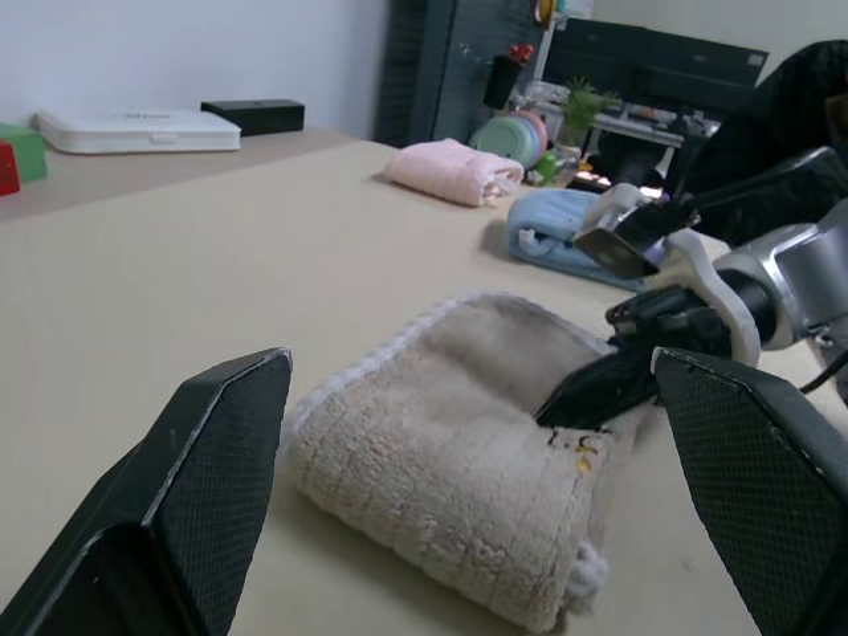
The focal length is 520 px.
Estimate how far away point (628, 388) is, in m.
0.243
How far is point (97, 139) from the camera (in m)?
0.524
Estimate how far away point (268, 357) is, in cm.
9.4
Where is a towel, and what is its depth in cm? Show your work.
Pixel: (451, 451)
Edges: (354, 365), (607, 511)
Apparent size = √((607 − 354)² + (511 − 365)²) = 292 px
True size ≈ 11.8 cm
Depth = focal length × true size / apparent size = 520 × 11.8 / 292 = 21.0 cm
